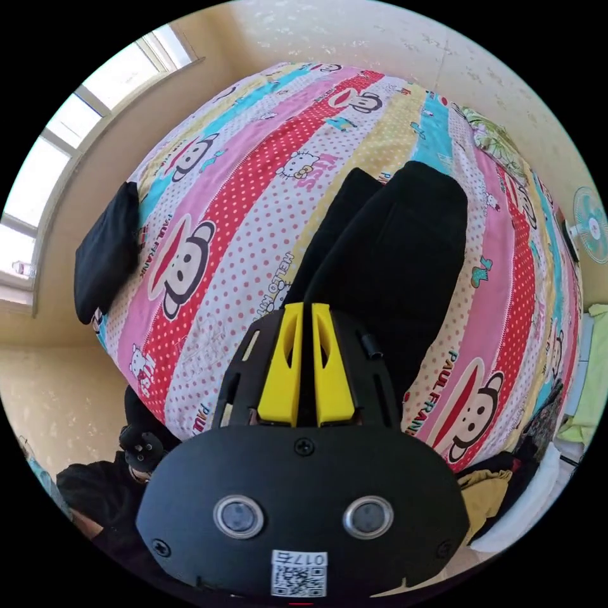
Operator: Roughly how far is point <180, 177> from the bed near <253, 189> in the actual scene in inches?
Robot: 11.3
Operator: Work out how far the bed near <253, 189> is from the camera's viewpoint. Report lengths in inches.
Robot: 11.7
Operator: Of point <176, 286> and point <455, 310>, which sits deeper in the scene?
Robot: point <176, 286>
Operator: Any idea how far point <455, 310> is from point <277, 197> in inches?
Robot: 14.9
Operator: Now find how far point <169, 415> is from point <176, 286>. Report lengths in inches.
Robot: 10.7
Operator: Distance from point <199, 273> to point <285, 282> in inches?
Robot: 6.7
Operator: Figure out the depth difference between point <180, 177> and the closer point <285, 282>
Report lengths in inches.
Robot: 2.7
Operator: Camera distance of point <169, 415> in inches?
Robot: 10.5
